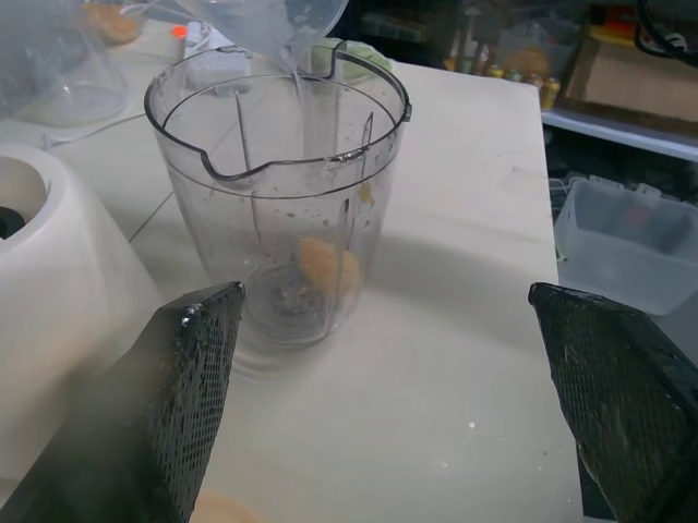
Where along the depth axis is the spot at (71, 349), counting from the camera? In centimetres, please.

About 20.9 cm

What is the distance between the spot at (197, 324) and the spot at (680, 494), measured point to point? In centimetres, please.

About 7.3 cm

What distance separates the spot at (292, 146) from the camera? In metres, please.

About 0.290 m

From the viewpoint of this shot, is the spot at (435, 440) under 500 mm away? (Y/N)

Y

